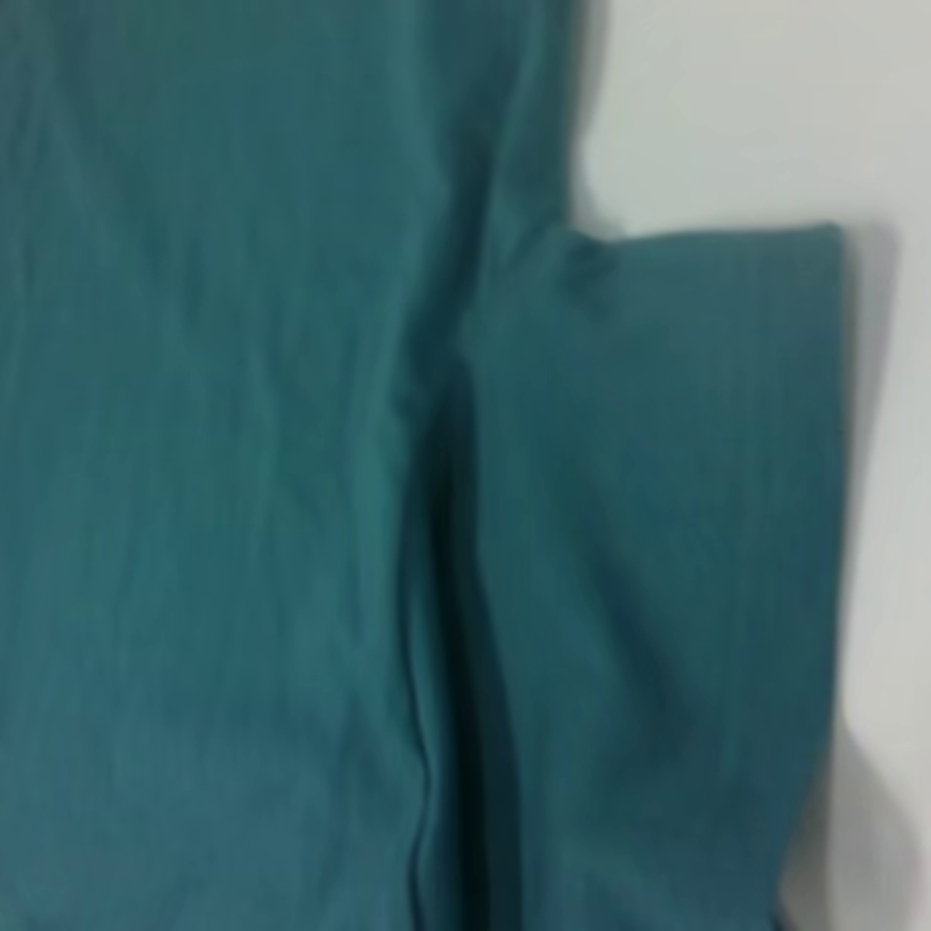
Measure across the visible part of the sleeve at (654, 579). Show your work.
Physical span ≈ 8.3 cm
Endpoints: (474, 579), (836, 579)
Span in the image = 836 − 474 = 362 px
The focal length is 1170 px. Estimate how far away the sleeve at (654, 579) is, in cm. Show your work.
Distance = focal length × physical span ÷ span in the image = 1170 × 8.3 ÷ 362 = 26.8 cm
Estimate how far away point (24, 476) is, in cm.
42.6
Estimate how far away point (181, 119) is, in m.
0.43
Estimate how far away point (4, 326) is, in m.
0.46
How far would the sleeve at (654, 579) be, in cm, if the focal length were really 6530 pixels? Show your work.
Distance = focal length × physical span ÷ span in the image = 6530 × 8.3 ÷ 362 = 149.7 cm
